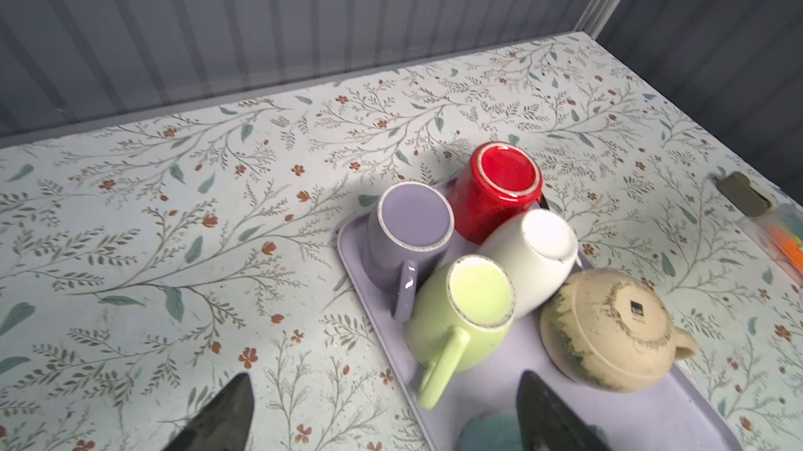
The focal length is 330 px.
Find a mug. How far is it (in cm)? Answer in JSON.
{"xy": [457, 327], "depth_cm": 24.8}
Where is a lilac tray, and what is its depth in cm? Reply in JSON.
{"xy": [663, 419], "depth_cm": 32.4}
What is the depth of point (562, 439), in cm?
7.1
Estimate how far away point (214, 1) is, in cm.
41.4
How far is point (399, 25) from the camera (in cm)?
56.1
